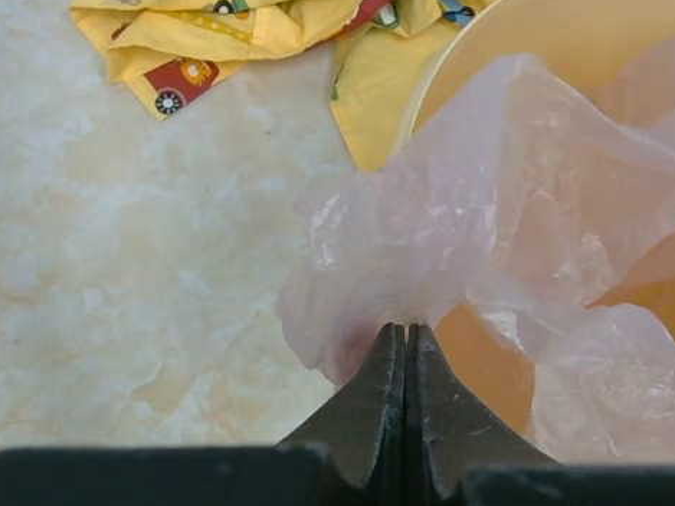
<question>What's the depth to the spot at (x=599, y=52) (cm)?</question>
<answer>Its depth is about 28.2 centimeters.</answer>
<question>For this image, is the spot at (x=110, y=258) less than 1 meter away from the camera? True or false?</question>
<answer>true</answer>
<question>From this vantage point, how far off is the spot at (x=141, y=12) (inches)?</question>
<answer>19.0 inches or so.</answer>
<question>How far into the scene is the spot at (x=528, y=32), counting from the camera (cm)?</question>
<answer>25.9 centimeters or so.</answer>
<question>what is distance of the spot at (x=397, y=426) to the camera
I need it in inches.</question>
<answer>3.6 inches from the camera.</answer>
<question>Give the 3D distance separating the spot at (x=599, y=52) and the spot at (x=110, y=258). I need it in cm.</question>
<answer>They're about 34.2 centimeters apart.</answer>
